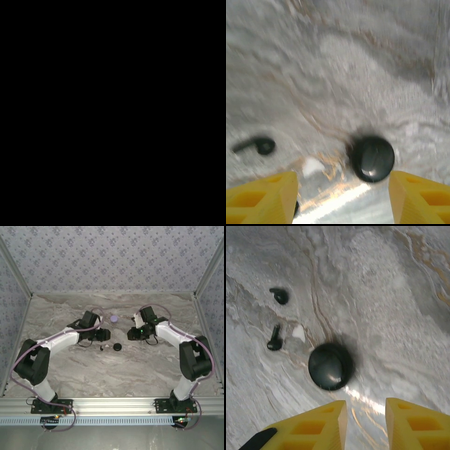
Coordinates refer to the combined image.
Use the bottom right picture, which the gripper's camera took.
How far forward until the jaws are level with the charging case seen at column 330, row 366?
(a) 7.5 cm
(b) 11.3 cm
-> a
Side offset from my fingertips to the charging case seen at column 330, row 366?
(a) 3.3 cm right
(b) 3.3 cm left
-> b
